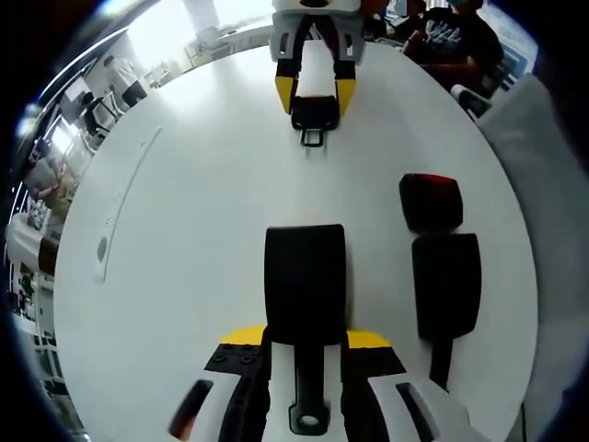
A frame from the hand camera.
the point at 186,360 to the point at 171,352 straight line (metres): 0.018
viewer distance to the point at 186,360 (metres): 0.118
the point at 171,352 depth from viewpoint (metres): 0.120
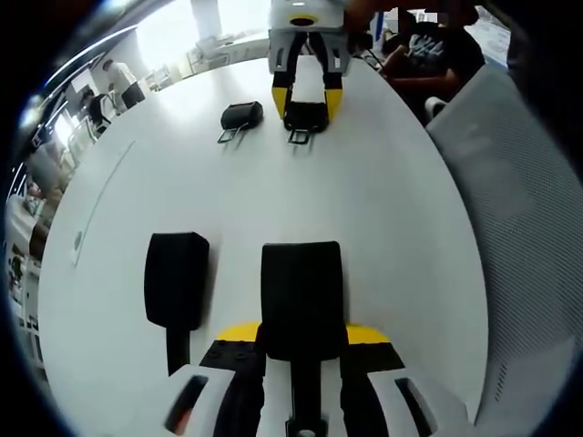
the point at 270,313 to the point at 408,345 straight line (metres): 0.116
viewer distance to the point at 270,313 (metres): 0.099
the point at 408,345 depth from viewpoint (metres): 0.117
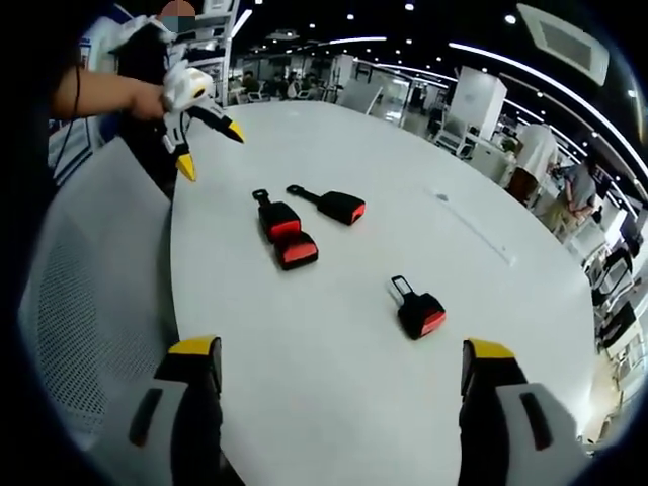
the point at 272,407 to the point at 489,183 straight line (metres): 1.048
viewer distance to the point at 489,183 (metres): 0.733
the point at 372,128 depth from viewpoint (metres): 0.963
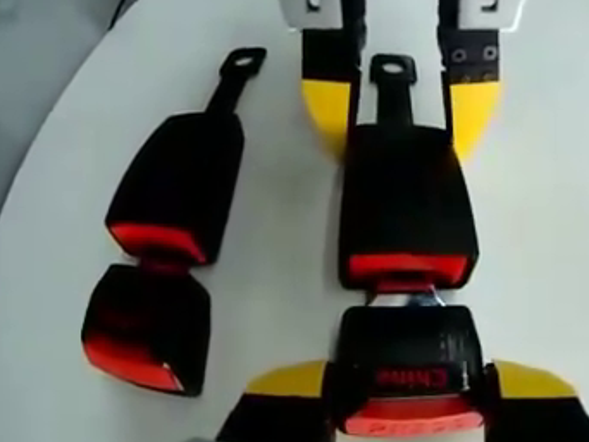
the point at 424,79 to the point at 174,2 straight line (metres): 0.267
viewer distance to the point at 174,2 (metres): 0.307
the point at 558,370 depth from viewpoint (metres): 0.112
